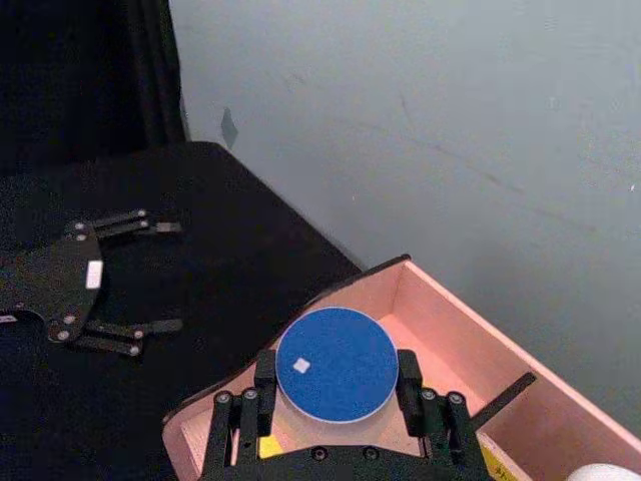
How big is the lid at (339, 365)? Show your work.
True size ≈ 4.7 cm
Opposite edges: (275, 365), (398, 365)
Size in pixels = 398 - 275 = 123 px
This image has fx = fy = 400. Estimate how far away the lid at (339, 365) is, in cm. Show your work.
Distance = focal length × true size / size in pixels = 400 × 4.7 / 123 = 15.3 cm
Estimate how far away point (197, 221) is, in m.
0.54
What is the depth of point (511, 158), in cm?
28.9
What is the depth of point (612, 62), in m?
0.22
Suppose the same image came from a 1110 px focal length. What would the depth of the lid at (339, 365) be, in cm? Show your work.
Distance = focal length × true size / size in pixels = 1110 × 4.7 / 123 = 42.4 cm
